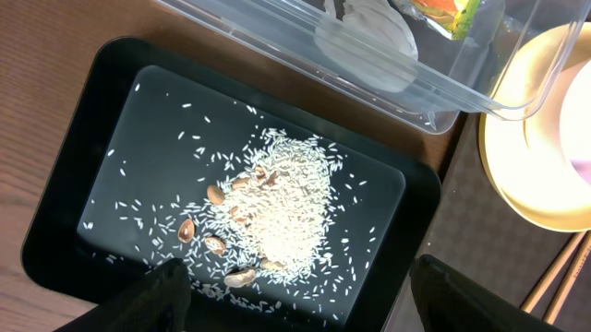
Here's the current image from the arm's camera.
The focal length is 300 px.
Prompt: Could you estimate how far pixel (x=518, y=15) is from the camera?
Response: Approximately 0.235 m

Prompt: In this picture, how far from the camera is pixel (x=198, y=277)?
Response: Approximately 0.259 m

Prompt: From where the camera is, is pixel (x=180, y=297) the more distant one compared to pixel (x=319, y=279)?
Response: No

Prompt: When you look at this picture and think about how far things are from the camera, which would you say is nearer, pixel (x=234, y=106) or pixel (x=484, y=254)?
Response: Pixel (x=234, y=106)

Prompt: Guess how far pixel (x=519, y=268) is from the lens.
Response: Approximately 0.294 m

